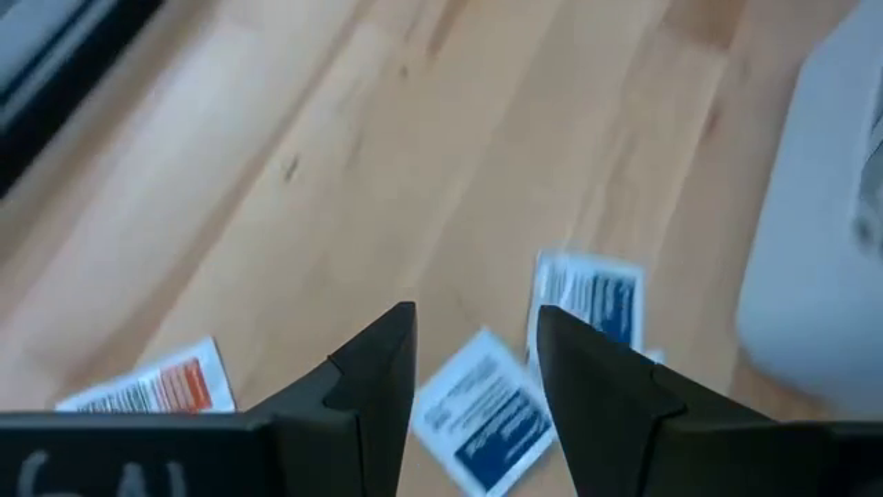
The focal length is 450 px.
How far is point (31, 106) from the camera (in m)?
0.20
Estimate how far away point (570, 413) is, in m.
0.09
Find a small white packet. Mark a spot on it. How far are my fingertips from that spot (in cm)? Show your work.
Where the fingertips would meet: at (486, 330), depth ~ 11.0 cm
Small white packet: at (483, 427), depth ~ 17.8 cm
Ahead = object depth - fingertip depth = 17.8 - 11.0 = 6.8 cm
Right of the fingertips ~ 0.5 cm
Down from the fingertips ~ 5.1 cm
Straight-line distance = sqrt(ahead**2 + right**2 + down**2) = sqrt(6.8**2 + 0.5**2 + 5.1**2) = 8.5 cm
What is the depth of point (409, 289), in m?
0.19
